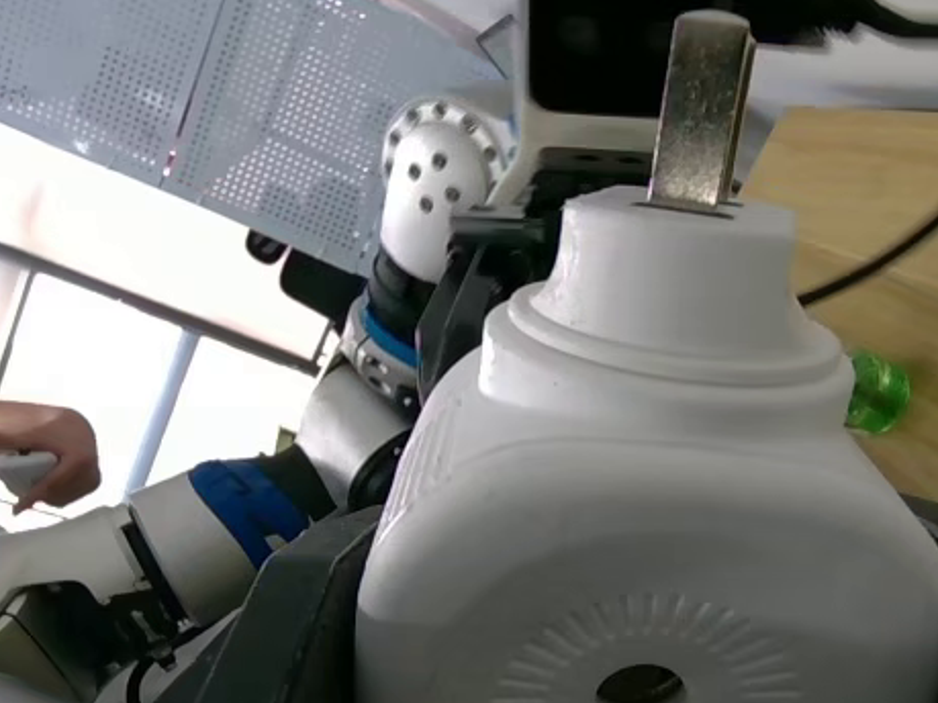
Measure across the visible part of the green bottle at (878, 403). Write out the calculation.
Physical span ≈ 4.3 cm
Opposite edges: (876, 434), (881, 359)
Span in the image = √((881 - 876)² + (434 - 359)²) = 75 px
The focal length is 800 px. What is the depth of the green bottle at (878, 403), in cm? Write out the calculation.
Depth = focal length × physical span / span in the image = 800 × 4.3 / 75 = 45.9 cm
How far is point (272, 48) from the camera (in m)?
1.172
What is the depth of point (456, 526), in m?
0.067
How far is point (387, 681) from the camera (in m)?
0.073
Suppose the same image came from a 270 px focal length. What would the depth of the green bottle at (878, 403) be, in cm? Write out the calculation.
Depth = focal length × physical span / span in the image = 270 × 4.3 / 75 = 15.5 cm
